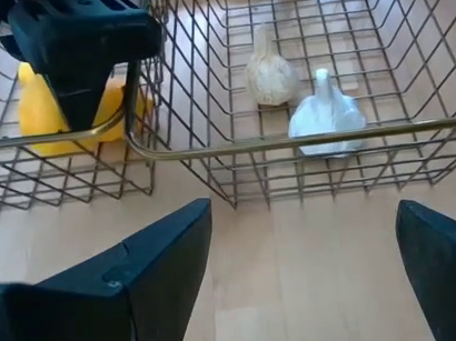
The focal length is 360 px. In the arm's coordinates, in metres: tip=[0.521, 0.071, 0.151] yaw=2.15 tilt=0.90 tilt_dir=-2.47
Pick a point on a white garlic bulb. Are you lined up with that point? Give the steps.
White garlic bulb: pixel (273, 77)
Where the gripper would land, going straight down: (315, 297)
Offset right in the picture: about -0.026 m
Offset up in the picture: about 0.169 m
Picture right, in the arm's axes = (cos(yaw), sin(yaw)) = (cos(2.15), sin(2.15)) = (-0.547, 0.837)
Picture up, in the arm's axes = (-sin(yaw), cos(yaw)) = (-0.837, -0.547)
Move = offset right * picture right + offset up * picture up = -0.026 * (-0.547, 0.837) + 0.169 * (-0.837, -0.547) = (-0.127, -0.114) m
New position = tip + move = (0.521, 0.071) + (-0.127, -0.114) = (0.394, -0.043) m
Distance to move = sqrt((-0.127)^2 + (-0.114)^2) = 0.171 m
Lined up (within 0.02 m)? 0.171 >= 0.02, so no
